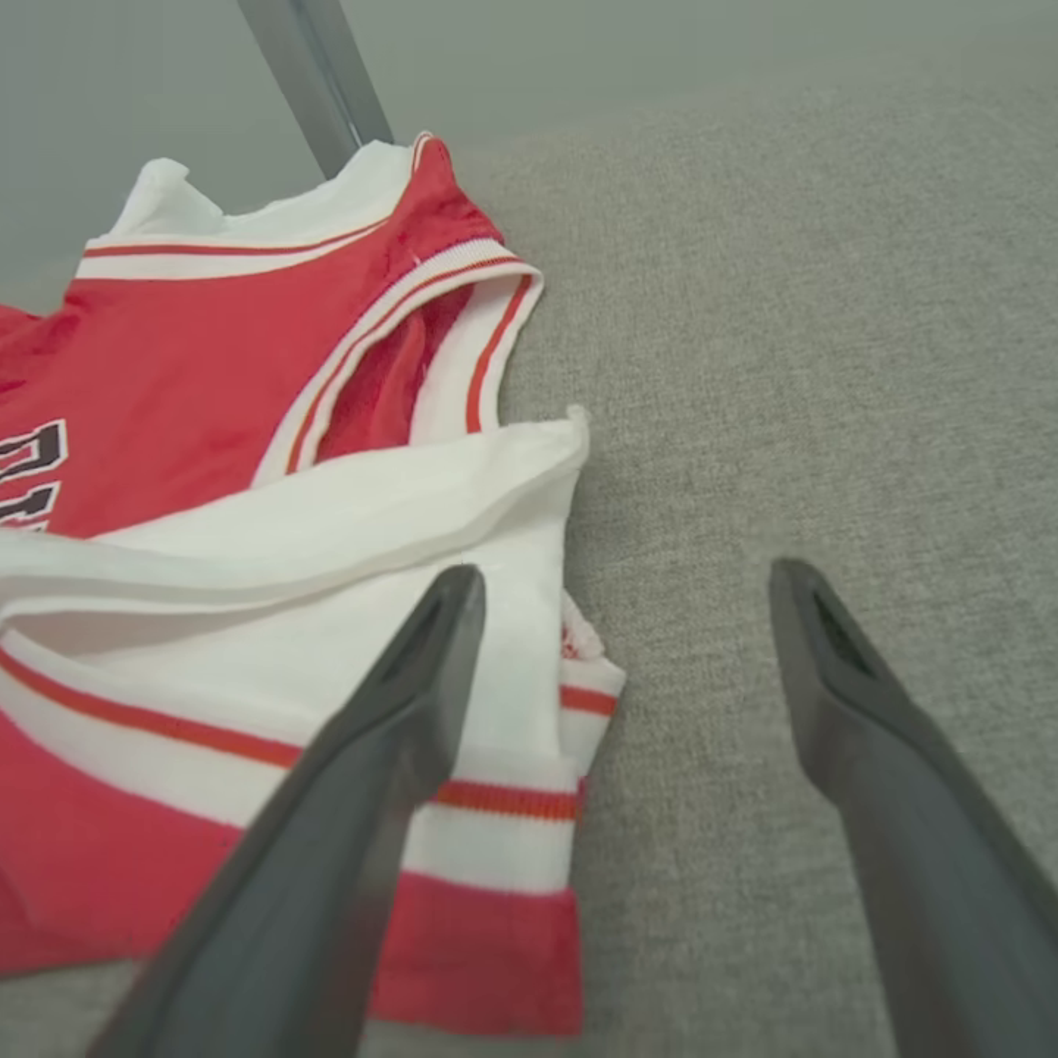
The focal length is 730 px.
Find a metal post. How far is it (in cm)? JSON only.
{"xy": [307, 75], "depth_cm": 59.4}
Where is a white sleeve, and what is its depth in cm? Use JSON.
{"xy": [279, 513], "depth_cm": 14.9}
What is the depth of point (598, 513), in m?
0.155
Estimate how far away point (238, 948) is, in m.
0.056
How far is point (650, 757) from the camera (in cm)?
12.1
